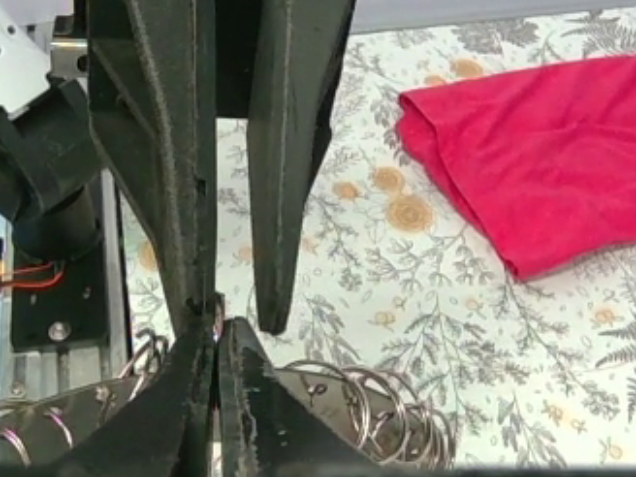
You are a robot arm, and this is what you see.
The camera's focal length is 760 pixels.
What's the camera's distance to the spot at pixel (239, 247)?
59.6 cm

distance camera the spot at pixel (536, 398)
53.4 cm

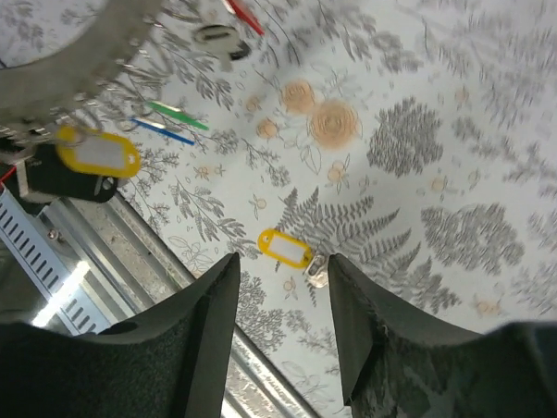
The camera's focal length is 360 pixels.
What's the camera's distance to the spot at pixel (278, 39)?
32.3 cm

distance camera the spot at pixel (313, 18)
31.6 cm

